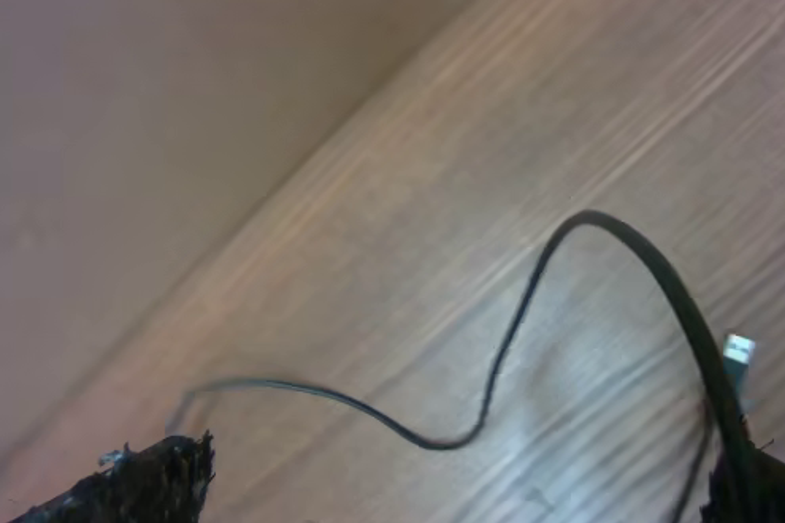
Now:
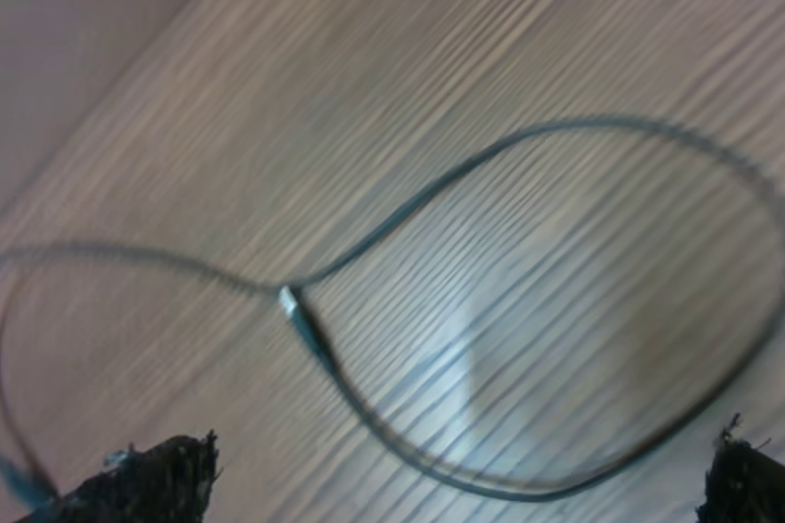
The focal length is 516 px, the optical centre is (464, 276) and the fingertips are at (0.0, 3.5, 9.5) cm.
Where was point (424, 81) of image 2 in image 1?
[618, 130]
